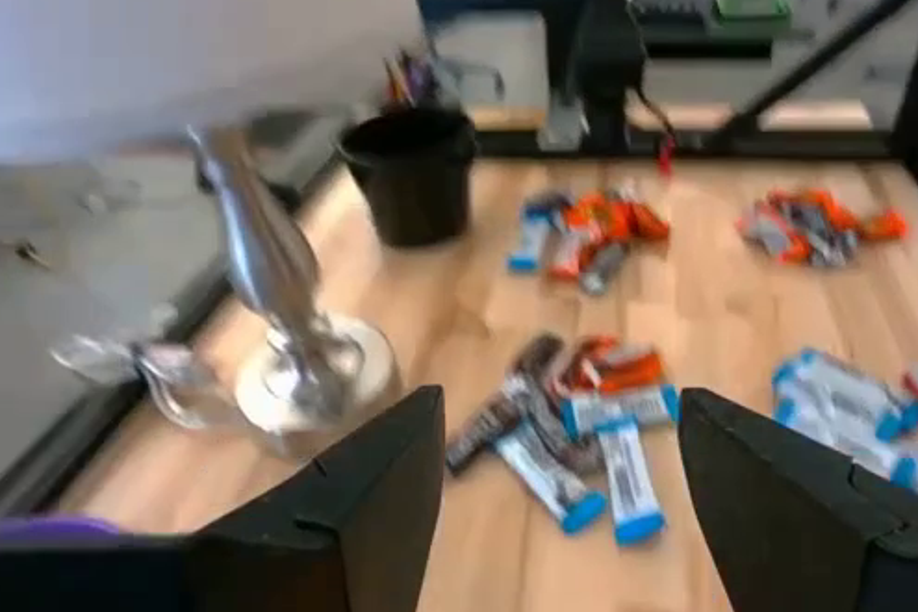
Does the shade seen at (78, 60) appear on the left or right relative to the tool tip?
left
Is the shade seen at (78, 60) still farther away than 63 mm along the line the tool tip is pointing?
yes
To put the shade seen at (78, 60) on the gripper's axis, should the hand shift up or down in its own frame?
up
